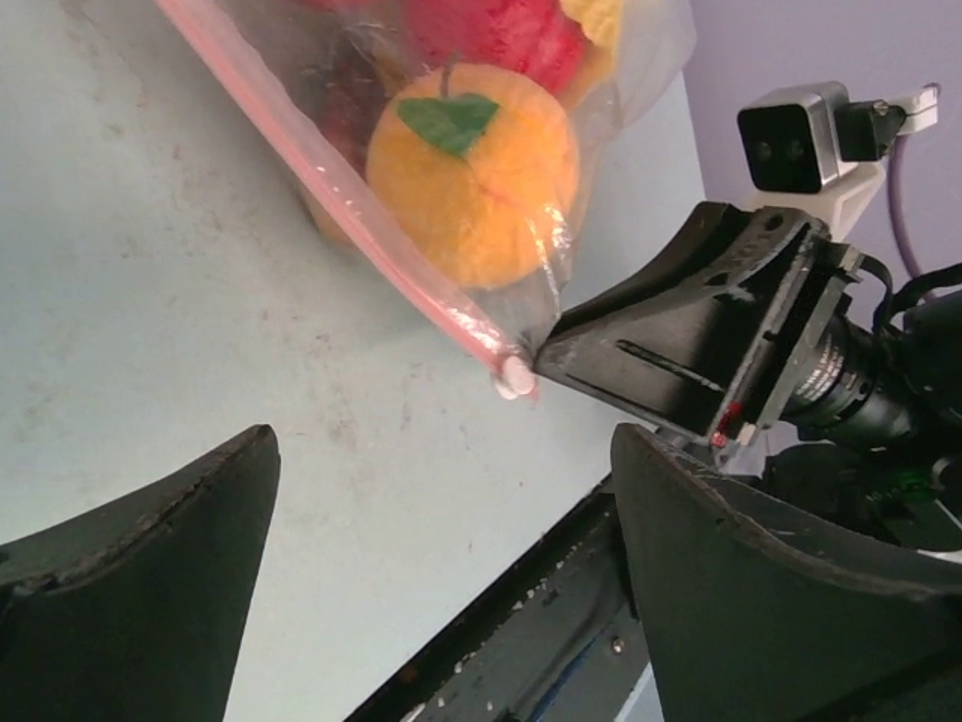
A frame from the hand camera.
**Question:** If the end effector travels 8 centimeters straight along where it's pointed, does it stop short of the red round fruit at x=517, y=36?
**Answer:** yep

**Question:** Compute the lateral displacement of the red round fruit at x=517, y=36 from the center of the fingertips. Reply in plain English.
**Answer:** Just about 2.4 centimeters to the right.

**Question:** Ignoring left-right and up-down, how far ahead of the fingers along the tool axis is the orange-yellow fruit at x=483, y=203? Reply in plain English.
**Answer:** 8.6 centimeters forward.

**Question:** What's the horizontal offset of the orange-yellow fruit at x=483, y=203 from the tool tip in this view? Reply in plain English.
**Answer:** Looks like 1.2 centimeters to the right.

